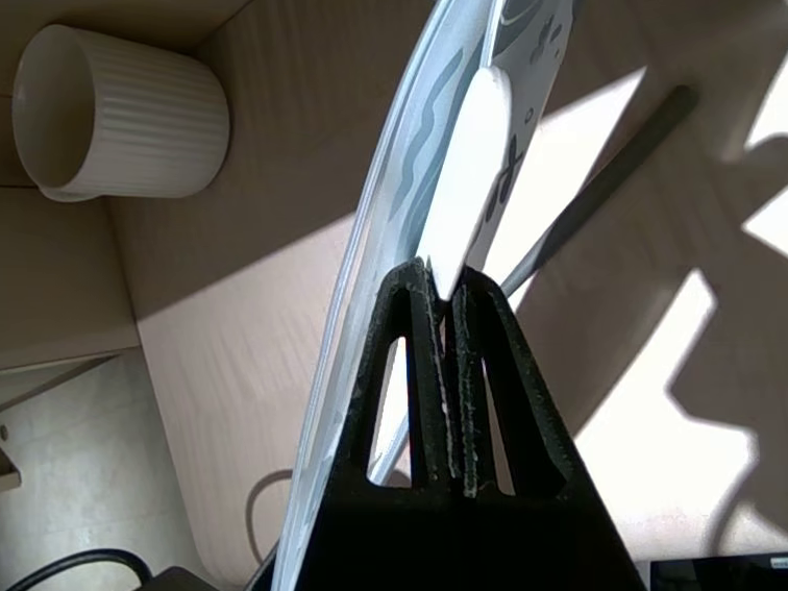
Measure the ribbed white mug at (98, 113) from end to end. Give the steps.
Physical size ≈ 13.8 cm
Endpoints: (11, 113), (228, 113)
Size in the image = 228 − 11 = 217 px
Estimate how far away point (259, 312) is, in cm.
45.3
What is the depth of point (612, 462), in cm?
29.9
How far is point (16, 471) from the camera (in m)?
2.12
